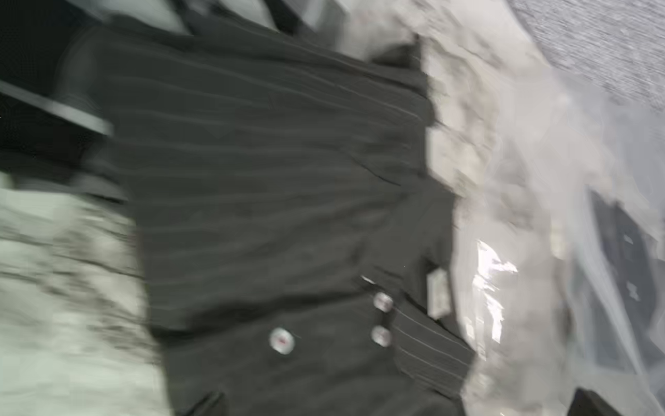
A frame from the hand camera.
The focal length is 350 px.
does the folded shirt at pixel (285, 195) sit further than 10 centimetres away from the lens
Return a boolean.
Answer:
True
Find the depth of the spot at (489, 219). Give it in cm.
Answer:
35.0 centimetres or so.
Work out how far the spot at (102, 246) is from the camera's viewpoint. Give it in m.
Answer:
I'd estimate 0.197 metres.
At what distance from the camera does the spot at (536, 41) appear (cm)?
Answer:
40.0 centimetres.
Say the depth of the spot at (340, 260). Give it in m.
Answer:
I'd say 0.261 metres.
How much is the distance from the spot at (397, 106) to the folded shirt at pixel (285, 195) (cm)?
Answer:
roughly 11.6 centimetres
